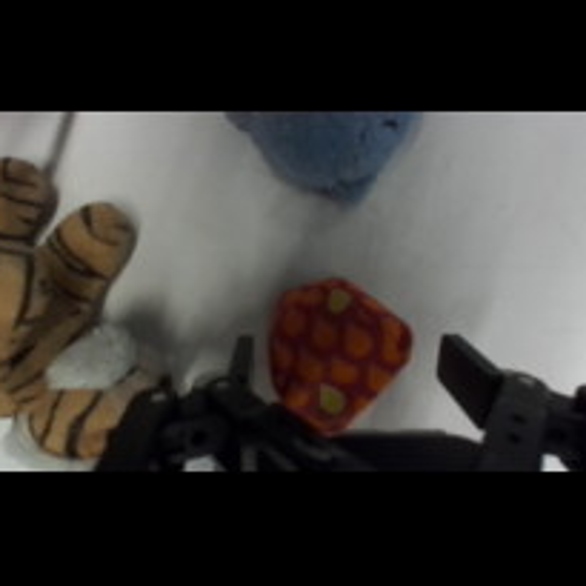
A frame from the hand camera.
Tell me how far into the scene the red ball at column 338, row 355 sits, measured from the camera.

It's roughly 138 millimeters from the lens.

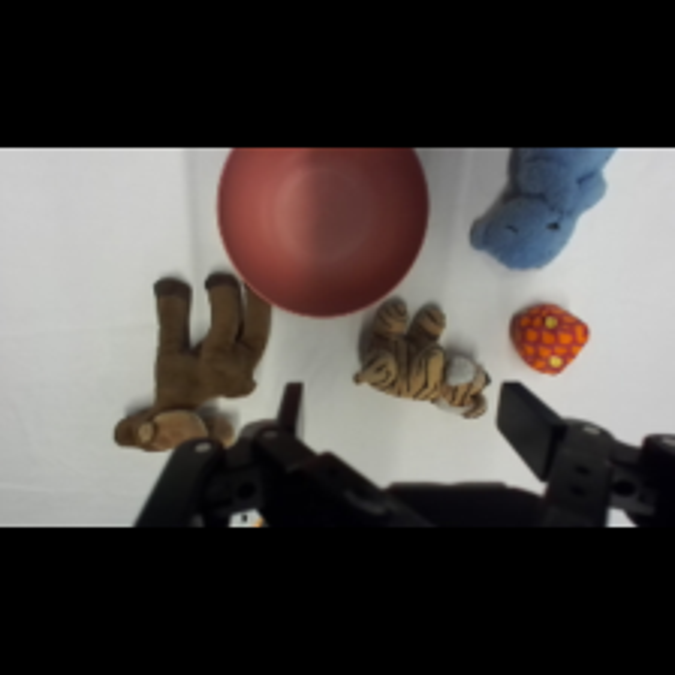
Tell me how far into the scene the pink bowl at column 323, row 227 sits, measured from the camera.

It's roughly 364 millimeters from the lens.

